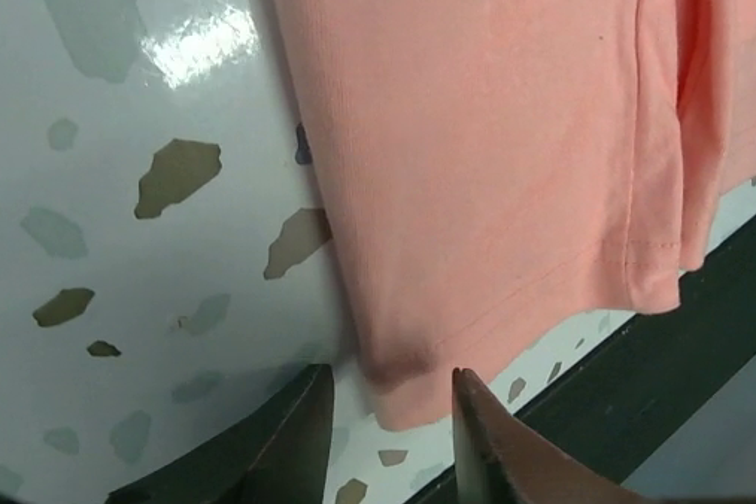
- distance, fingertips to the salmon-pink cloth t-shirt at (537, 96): 3.0in
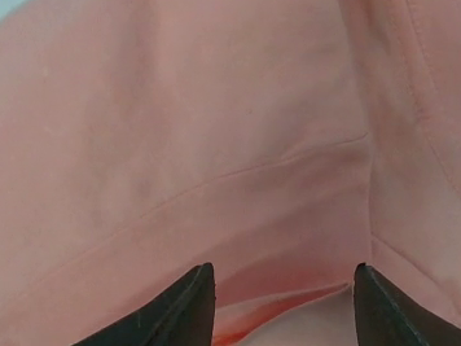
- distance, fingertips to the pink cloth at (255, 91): 2.7in
